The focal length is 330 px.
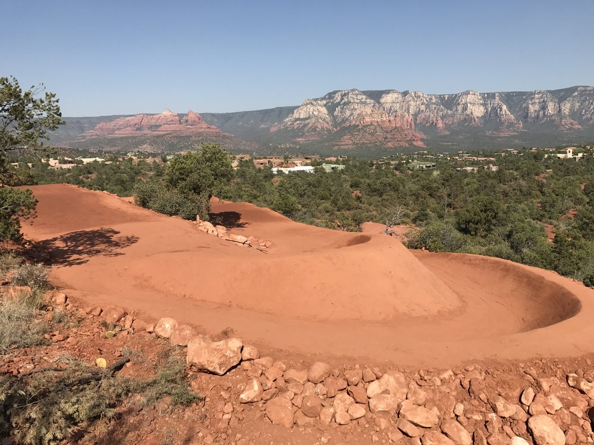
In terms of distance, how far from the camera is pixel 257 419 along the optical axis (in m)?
5.53

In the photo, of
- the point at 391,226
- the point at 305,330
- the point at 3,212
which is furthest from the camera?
the point at 391,226

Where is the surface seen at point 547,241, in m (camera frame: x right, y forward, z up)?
(19.73, 26.30, -1.52)

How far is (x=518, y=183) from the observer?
53344mm

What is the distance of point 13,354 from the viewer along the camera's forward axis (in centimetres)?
567

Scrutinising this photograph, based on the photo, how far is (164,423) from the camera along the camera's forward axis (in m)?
5.21

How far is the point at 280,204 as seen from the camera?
33.9 m

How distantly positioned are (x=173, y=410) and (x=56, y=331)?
10.6 feet

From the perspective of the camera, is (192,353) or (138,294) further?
(138,294)

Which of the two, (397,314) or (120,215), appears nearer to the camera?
(397,314)

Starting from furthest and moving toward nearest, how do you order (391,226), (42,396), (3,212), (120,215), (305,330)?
(391,226), (120,215), (3,212), (305,330), (42,396)

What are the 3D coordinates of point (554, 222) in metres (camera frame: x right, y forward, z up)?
(27.24, 35.31, -0.03)

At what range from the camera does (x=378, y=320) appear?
1009 centimetres

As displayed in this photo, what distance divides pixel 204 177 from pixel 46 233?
980 cm

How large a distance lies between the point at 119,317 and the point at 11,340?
6.98 feet

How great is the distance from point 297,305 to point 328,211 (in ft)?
105

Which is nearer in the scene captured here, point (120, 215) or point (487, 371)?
point (487, 371)

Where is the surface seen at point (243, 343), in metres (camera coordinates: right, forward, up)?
(-1.14, 7.08, -2.56)

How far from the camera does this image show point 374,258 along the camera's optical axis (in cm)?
1168

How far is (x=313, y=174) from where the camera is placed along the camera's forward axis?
66.9m

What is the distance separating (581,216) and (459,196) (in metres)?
15.2

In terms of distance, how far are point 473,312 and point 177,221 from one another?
17.0 meters

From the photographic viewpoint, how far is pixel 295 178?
58750 mm
